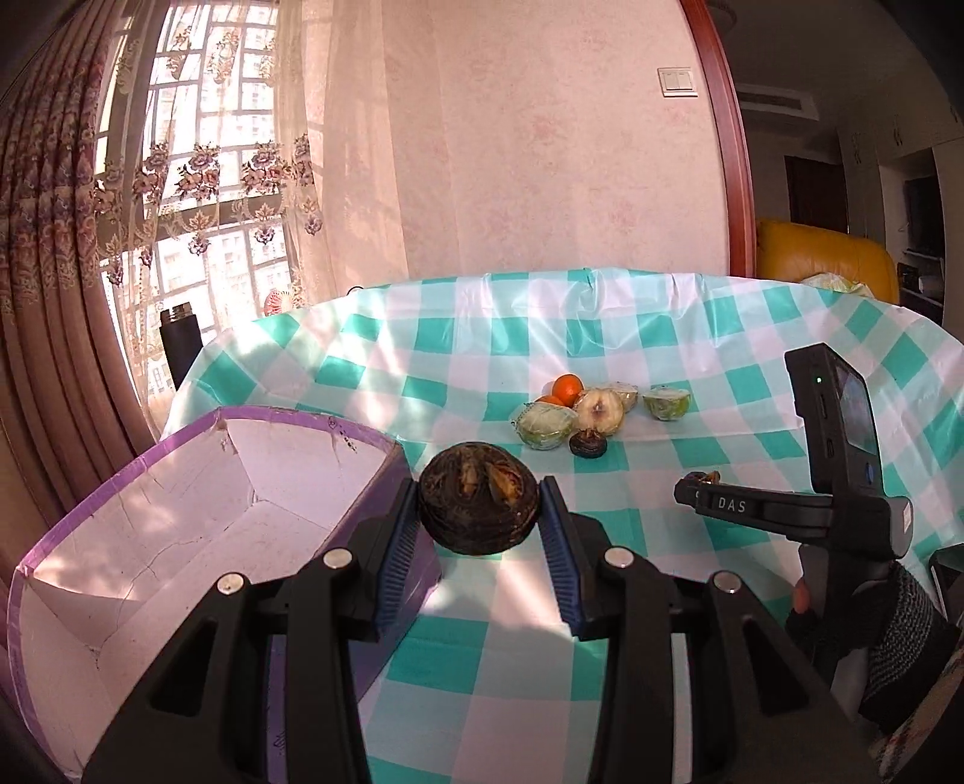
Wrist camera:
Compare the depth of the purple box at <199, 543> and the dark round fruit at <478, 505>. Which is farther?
the purple box

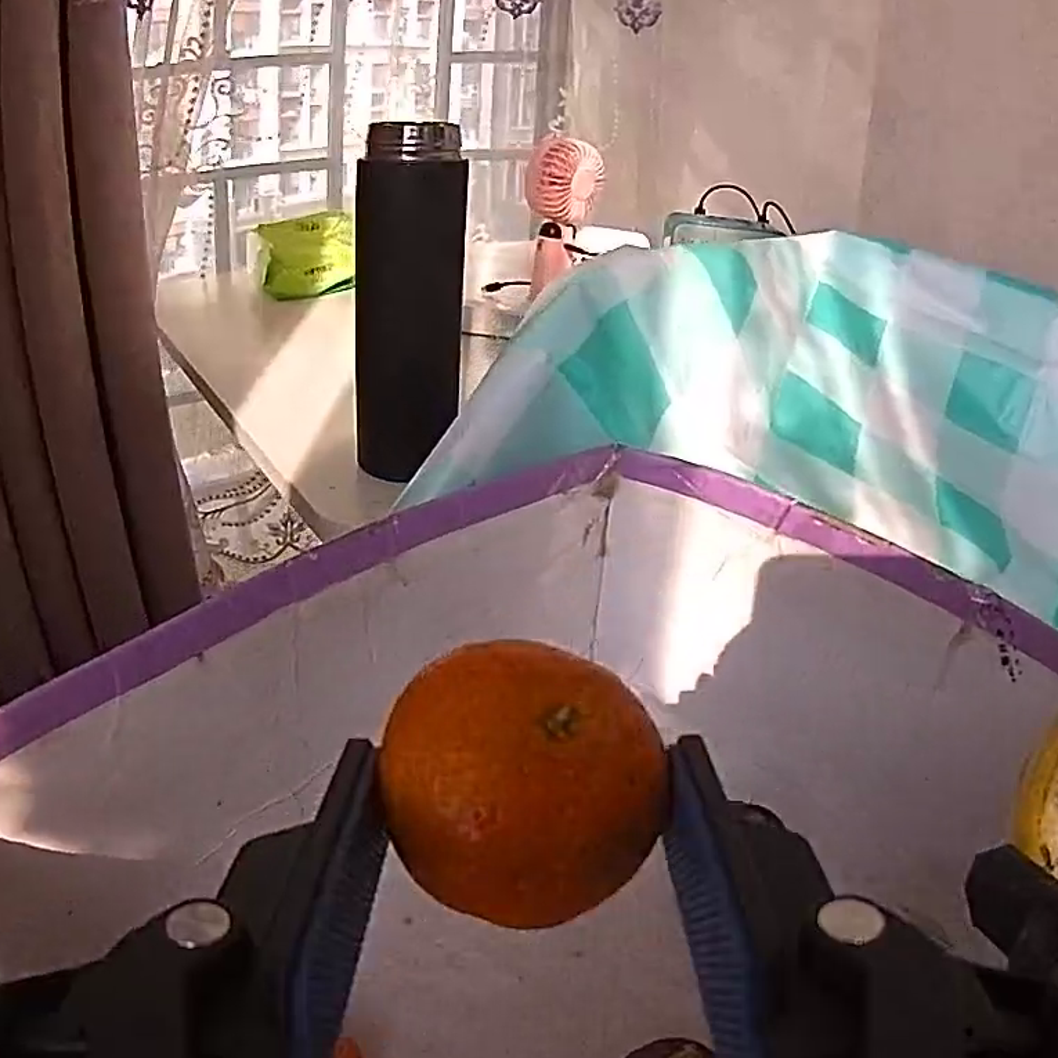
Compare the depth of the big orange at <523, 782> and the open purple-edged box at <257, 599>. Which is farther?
the open purple-edged box

